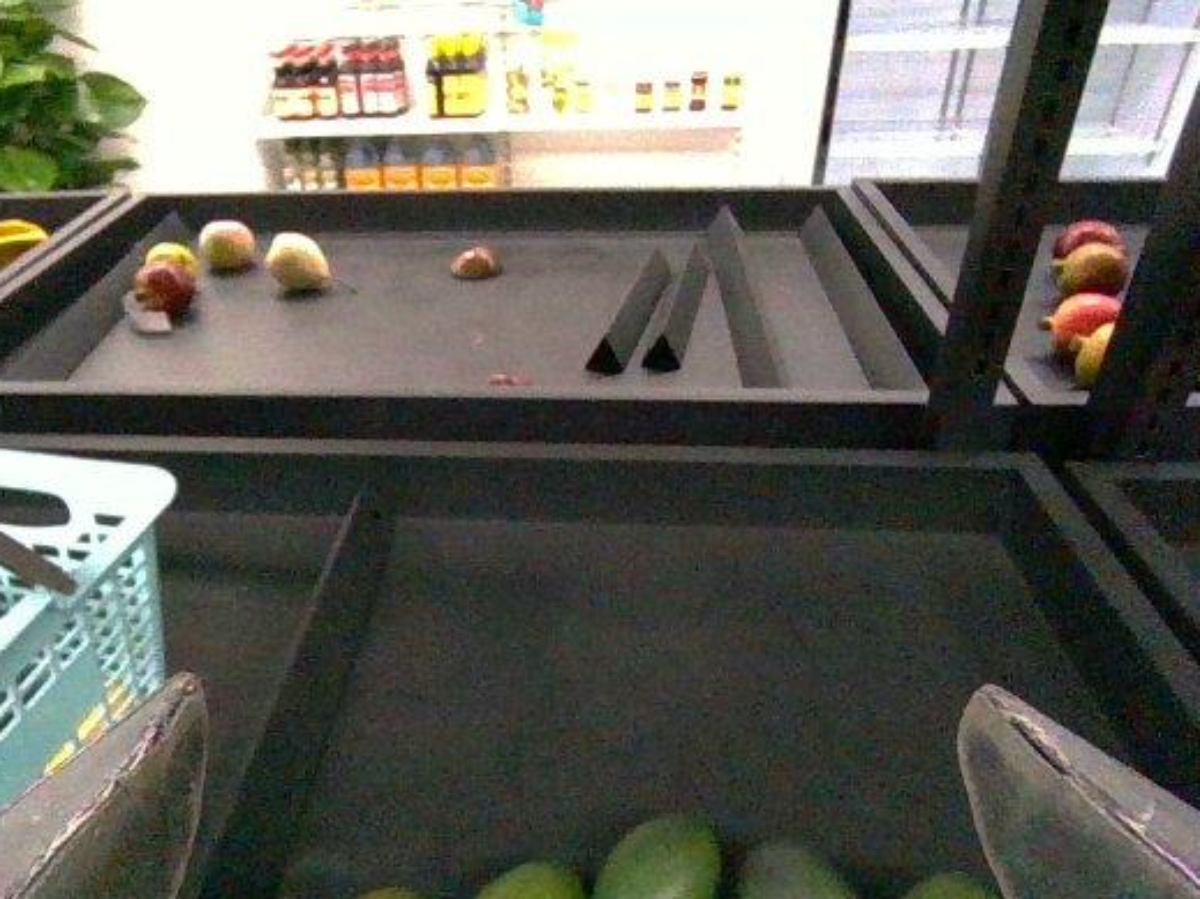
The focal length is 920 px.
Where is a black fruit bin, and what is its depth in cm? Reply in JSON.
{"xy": [560, 645], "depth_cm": 70.2}
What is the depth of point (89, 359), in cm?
115.0
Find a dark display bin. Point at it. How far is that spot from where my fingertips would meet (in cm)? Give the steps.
Where the fingertips would meet: at (579, 714), depth ≈ 10.0 cm
Dark display bin: at (771, 345), depth ≈ 107.0 cm
Ahead = object depth - fingertip depth = 107.0 - 10.0 = 97.0 cm
Right of the fingertips ≈ 29.9 cm
Down from the fingertips ≈ -21.1 cm
Straight-line distance = sqrt(ahead^2 + right^2 + down^2) = sqrt(97.0^2 + 29.9^2 + (-21.1)^2) = 103.7 cm
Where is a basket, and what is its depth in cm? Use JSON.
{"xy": [5, 671], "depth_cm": 42.0}
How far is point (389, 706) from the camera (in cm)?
65.1
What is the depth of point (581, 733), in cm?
62.4
